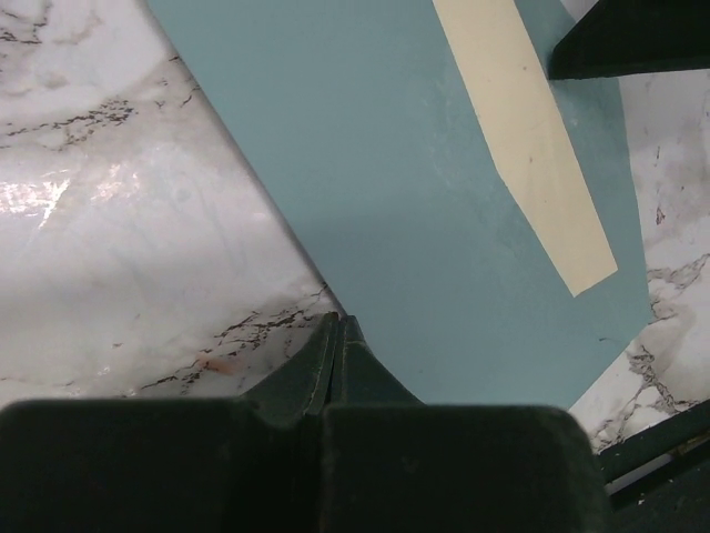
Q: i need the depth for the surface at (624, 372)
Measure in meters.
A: 0.215 meters
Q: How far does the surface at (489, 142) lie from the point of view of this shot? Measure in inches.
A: 6.8 inches
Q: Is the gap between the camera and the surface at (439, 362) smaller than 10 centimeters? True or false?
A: false
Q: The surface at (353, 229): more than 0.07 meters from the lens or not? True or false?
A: true
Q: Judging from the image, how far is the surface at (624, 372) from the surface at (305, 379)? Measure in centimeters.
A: 19.2 centimeters
